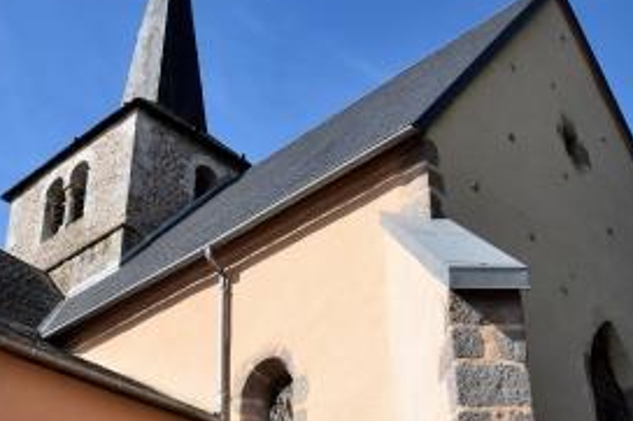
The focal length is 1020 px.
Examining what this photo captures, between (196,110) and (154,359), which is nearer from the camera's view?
(154,359)

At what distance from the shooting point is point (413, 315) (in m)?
7.97

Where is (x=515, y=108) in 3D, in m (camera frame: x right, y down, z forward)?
(2.06, -1.05, 10.86)

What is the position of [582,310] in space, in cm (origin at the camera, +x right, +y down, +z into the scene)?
(265, 101, 1022)

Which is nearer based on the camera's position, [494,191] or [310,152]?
[494,191]

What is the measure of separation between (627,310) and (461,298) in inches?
198

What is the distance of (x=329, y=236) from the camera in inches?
381

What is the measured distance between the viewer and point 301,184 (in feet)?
34.1

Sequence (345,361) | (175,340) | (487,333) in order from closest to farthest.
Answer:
(487,333) → (345,361) → (175,340)

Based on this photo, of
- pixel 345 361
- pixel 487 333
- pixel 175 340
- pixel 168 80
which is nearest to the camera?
pixel 487 333

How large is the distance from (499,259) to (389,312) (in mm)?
1694

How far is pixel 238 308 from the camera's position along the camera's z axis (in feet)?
33.6

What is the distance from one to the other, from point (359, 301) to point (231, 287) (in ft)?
6.36

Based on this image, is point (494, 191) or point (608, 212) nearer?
point (494, 191)

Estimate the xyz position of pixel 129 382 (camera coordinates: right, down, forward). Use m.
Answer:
(-1.75, 1.61, 9.35)

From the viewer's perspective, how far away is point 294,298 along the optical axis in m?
9.66

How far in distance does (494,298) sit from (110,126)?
13118 millimetres

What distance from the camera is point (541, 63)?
461 inches

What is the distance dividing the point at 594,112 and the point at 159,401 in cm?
648

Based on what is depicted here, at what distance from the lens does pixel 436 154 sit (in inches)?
362

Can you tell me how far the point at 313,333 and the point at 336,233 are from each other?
3.24 ft

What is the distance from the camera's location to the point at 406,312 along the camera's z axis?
816 centimetres

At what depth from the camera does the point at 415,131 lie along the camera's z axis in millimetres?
9038
